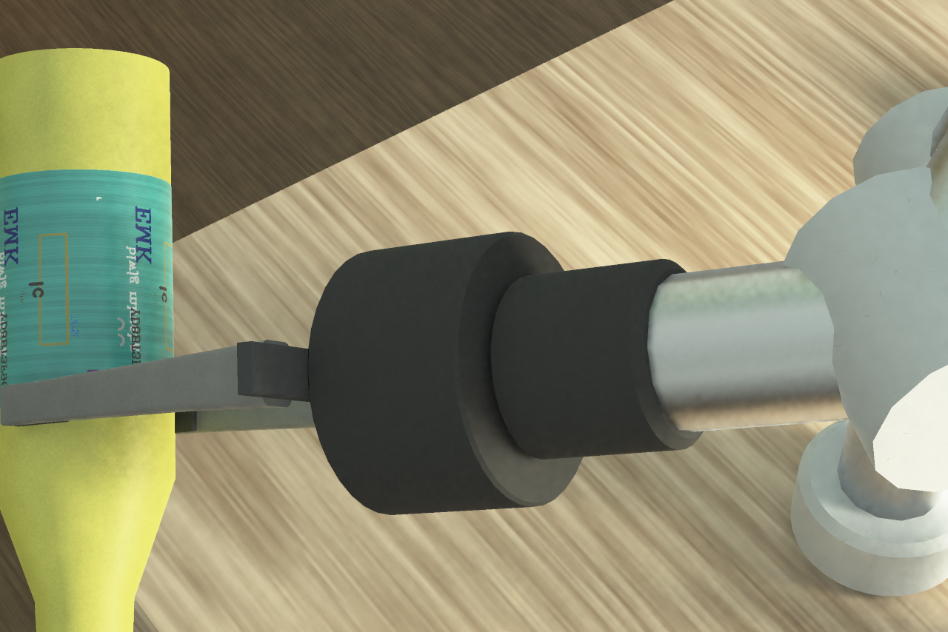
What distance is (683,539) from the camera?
86.0 centimetres

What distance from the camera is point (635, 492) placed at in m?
0.88

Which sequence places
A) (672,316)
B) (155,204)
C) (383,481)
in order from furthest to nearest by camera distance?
(155,204), (383,481), (672,316)

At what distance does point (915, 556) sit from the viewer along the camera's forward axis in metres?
0.82

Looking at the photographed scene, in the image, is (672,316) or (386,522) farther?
(386,522)

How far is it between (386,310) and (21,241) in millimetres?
149

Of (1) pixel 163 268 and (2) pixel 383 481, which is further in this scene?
(1) pixel 163 268

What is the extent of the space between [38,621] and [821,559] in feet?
1.10

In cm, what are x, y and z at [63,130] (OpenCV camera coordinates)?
(-13.2, -6.0, 65.8)

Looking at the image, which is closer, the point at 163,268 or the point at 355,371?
the point at 355,371

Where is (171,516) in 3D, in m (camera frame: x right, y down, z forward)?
(-0.128, 0.085, 0.866)

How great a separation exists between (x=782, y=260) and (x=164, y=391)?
1.457 feet

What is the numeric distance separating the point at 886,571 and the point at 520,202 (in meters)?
0.27

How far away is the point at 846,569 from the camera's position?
83.2 cm

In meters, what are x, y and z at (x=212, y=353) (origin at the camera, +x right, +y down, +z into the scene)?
(-0.075, 0.011, 0.586)

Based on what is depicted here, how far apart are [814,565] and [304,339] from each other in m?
0.25

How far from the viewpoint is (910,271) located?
1.655 ft

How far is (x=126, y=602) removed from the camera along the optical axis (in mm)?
662

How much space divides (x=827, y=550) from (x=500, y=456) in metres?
0.30

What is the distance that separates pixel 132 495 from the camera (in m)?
0.65

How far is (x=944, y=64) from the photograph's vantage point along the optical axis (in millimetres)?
1064

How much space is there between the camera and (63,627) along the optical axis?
65.2 cm

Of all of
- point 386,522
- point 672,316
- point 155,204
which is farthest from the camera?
point 386,522
